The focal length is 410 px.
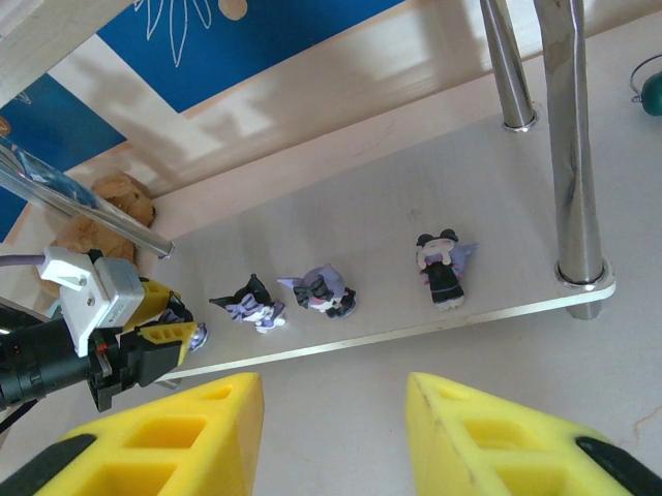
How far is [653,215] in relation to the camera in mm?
331

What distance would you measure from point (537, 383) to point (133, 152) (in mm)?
705

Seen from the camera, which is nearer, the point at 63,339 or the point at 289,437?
the point at 63,339

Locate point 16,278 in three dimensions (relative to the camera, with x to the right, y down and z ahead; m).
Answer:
(-0.586, 0.057, 0.753)

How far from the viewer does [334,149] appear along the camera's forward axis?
0.596 m

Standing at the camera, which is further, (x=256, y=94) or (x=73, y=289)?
(x=256, y=94)

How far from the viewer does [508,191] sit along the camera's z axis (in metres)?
0.338

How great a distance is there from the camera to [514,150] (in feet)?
1.167

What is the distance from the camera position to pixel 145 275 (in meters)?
0.668

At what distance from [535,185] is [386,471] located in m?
0.265

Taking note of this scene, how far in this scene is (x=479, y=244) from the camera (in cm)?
32.7

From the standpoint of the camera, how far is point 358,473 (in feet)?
1.133

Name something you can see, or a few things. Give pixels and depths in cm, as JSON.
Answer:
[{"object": "silver legs", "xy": [574, 155], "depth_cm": 19.0}, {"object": "purple figurines", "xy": [323, 292], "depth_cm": 32.0}]

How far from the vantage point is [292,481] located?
0.371 meters

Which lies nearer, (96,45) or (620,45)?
(620,45)

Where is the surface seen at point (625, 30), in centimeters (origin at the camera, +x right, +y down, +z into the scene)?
(32.1, -23.6, 43.7)

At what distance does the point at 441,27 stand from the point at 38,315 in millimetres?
545

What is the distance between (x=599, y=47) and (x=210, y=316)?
52.1 cm
